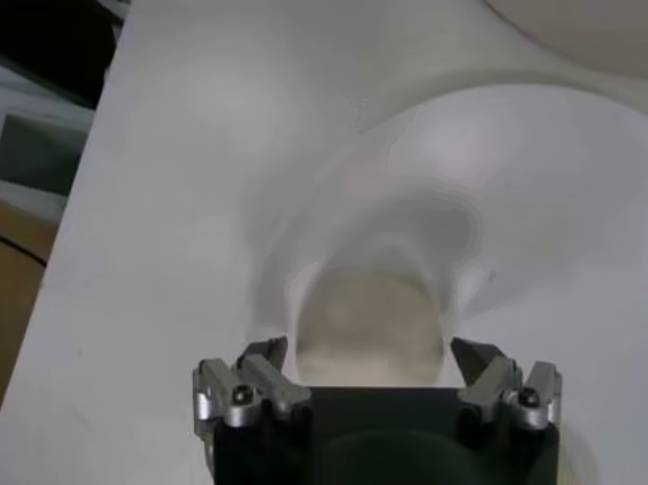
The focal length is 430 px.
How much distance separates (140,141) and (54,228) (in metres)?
0.833

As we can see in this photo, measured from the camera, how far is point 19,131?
82.9cm

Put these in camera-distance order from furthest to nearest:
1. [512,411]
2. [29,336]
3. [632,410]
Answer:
[29,336] → [632,410] → [512,411]

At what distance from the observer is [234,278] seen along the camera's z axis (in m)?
0.262

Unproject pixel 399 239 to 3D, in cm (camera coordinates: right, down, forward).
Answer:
(4.5, -0.2, 25.3)

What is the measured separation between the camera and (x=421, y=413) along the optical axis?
14.9 centimetres

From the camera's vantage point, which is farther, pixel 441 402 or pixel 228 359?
pixel 228 359

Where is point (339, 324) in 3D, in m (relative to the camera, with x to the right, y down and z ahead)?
(0.009, 0.047, 0.244)

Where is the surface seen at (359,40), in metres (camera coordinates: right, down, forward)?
(0.023, -0.129, 0.275)

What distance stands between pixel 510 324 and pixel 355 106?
6.42 inches

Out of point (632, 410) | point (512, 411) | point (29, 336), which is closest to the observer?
point (512, 411)

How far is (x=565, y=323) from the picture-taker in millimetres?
245

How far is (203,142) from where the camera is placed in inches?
10.75

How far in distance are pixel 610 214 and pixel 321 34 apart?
21.0 cm

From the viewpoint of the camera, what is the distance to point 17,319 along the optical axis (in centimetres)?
103.9

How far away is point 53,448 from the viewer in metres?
0.257

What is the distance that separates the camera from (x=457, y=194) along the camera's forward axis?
0.252 m

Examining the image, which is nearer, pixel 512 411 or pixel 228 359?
pixel 512 411

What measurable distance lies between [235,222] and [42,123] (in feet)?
2.463

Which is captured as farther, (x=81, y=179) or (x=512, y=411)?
(x=81, y=179)

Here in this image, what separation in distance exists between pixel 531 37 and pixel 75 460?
1.240ft

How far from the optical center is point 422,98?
10.59 inches

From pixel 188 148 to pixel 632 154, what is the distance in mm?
267
